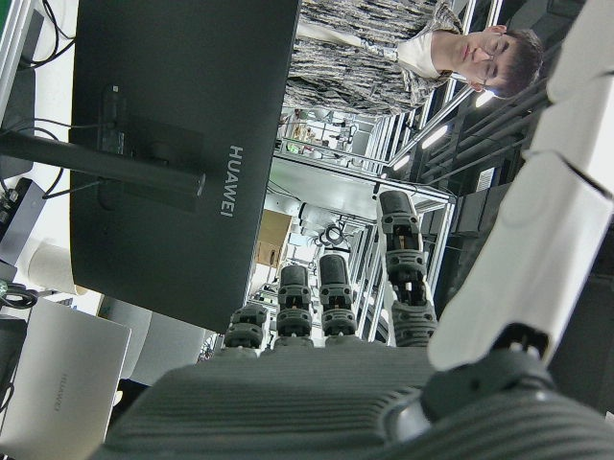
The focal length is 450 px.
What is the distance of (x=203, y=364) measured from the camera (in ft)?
0.35

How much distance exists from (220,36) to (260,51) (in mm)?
56

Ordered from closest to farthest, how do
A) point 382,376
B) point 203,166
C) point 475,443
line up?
point 475,443, point 382,376, point 203,166

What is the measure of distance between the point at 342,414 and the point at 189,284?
2.148 ft

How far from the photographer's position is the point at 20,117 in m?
0.67

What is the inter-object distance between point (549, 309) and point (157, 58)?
2.043 feet

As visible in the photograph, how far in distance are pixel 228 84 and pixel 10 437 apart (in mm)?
750

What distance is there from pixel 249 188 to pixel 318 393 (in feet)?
1.79

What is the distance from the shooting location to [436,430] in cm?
7.3

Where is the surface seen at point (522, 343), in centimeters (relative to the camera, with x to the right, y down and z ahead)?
(3.9, 2.0, 8.1)

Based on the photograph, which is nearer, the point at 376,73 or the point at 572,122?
the point at 572,122

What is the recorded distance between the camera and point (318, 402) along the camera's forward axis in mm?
91

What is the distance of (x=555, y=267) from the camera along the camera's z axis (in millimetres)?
79

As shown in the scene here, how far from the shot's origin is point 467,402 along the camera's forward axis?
0.08 m

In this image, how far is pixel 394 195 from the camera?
0.22 metres

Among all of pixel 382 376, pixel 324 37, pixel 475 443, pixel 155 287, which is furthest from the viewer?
pixel 324 37

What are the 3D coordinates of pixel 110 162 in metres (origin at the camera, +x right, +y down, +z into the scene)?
(-0.263, -0.095, 0.593)

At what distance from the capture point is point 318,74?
1.57 meters

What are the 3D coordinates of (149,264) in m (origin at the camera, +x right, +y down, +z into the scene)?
(-0.256, 0.049, 0.717)

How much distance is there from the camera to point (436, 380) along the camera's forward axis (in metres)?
0.09

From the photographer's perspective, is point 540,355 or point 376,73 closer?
point 540,355

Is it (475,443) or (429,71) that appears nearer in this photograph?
(475,443)

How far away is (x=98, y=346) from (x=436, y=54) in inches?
54.90
